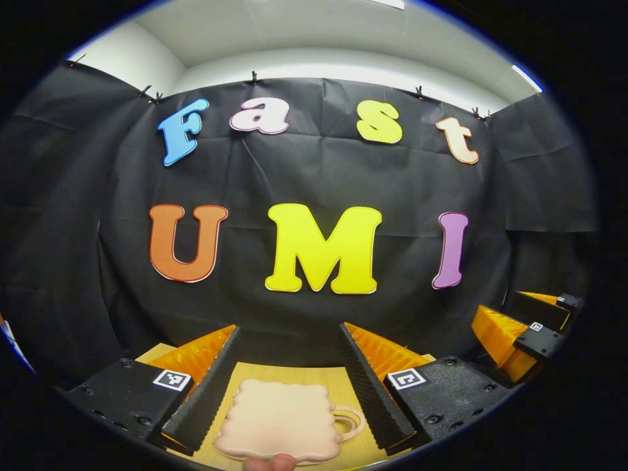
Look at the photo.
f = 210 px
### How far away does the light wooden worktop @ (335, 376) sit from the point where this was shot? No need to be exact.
53 cm

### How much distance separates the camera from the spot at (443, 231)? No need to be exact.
60 cm

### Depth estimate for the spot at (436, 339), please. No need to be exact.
59 cm

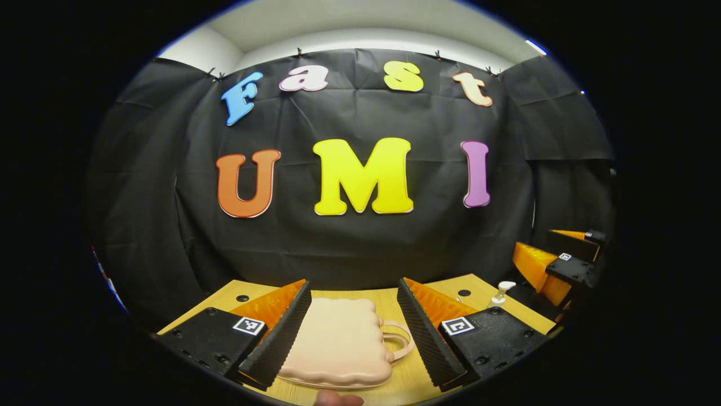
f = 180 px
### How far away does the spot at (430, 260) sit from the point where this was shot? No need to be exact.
65 cm

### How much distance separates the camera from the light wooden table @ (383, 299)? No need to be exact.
53 cm

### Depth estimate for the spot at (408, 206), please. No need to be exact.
62 cm

